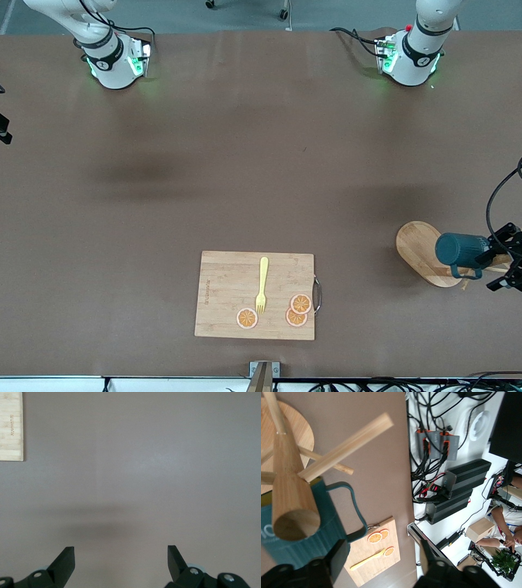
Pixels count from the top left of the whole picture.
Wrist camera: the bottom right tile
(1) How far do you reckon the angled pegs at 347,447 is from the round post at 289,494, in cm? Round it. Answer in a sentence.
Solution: Taking depth into account, the angled pegs at 347,447 and the round post at 289,494 are 5 cm apart.
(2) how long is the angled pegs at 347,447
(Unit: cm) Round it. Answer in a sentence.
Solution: The physical length of the angled pegs at 347,447 comes to roughly 8 cm.
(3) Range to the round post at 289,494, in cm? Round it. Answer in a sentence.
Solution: The camera sees the round post at 289,494 at a depth of 9 cm.
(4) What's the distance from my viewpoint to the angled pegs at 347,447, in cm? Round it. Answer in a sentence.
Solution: The camera is separated from the angled pegs at 347,447 by 11 cm.
